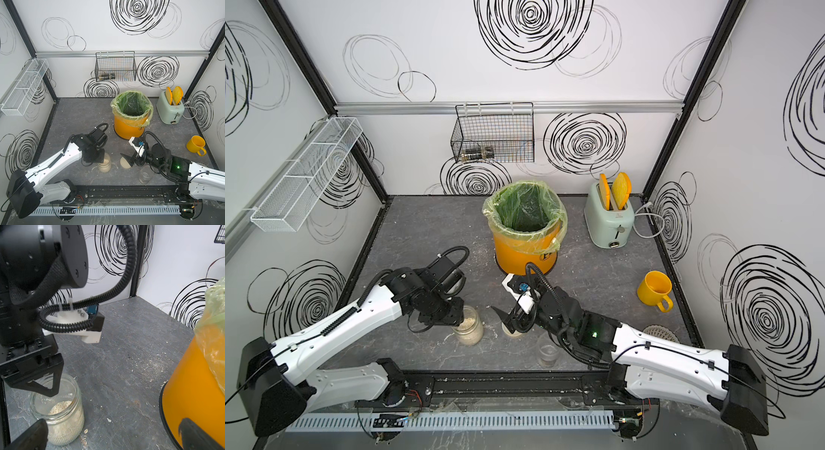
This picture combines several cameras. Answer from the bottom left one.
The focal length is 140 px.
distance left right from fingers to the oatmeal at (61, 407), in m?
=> Left by 0.09 m
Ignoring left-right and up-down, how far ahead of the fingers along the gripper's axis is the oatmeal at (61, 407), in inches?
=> 4 in
